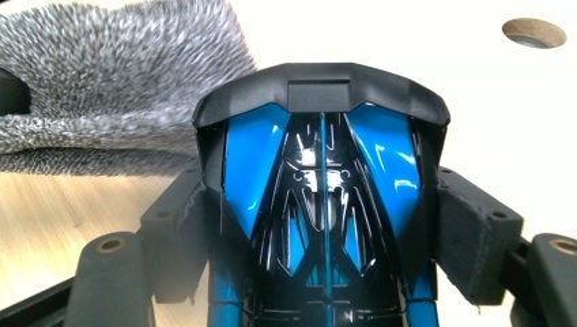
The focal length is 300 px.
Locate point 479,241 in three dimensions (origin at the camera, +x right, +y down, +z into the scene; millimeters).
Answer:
(42, 17, 64)

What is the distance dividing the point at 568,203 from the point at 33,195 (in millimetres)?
336

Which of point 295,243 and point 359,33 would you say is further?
point 359,33

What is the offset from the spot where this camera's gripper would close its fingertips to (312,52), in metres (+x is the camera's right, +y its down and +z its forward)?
(0.013, -0.108, 0.158)

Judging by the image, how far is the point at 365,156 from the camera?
74 mm

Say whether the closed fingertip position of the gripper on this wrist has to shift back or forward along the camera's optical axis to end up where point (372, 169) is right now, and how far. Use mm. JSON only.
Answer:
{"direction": "back", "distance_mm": 38}

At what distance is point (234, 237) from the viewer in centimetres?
7.6

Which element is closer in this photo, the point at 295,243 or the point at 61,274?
the point at 295,243

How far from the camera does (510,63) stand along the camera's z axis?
239mm

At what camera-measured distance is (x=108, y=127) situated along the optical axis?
0.123 m

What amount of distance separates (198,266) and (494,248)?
0.069m

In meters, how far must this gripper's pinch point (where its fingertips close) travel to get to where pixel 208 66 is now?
0.066

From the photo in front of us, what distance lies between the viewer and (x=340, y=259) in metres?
0.074

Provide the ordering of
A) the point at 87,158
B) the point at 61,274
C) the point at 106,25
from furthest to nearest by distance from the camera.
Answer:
the point at 61,274, the point at 87,158, the point at 106,25

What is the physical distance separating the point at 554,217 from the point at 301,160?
0.171 metres

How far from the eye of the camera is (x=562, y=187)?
0.173 metres

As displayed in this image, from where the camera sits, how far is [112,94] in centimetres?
12.1

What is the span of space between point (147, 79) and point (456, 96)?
213 mm

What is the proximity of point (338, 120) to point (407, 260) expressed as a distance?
1.54 inches

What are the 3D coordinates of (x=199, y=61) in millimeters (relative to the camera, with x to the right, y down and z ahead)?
(-37, -43, 124)

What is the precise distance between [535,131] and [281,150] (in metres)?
0.208

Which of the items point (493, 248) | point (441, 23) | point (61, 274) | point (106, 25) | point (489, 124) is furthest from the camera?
point (441, 23)

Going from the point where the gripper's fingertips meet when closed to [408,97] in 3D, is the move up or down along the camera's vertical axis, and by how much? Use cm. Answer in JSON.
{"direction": "up", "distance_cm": 2.3}

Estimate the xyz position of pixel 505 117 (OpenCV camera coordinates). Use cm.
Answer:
(15.3, -3.2, 20.7)

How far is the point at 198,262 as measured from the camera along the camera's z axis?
0.075 m

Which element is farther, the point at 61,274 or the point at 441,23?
the point at 441,23

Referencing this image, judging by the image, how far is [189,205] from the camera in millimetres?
70
